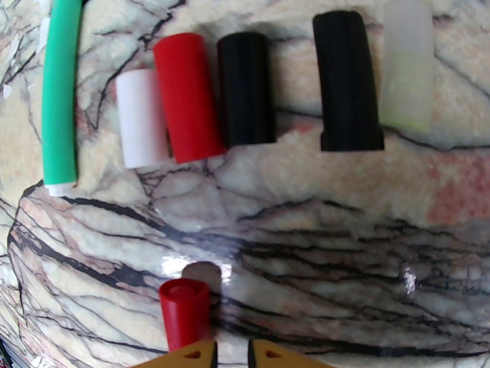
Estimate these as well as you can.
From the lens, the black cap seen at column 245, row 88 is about 7.3 cm away.
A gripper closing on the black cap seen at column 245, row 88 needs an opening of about 1.4 cm.
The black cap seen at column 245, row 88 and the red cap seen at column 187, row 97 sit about 1.6 cm from each other.
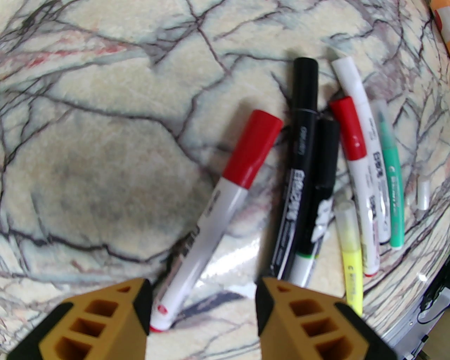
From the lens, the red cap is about 10.9 cm away.
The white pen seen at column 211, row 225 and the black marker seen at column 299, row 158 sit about 5.6 cm from each other.
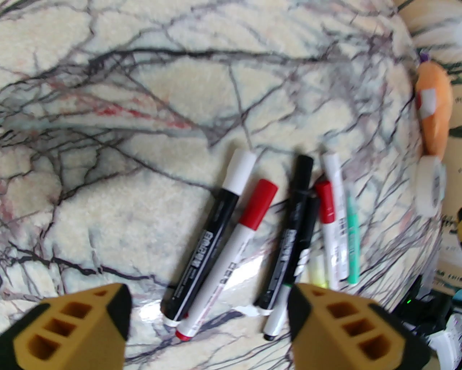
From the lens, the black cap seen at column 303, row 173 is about 18.8 cm away.
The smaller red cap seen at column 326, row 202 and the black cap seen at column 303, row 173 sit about 3.8 cm from each other.
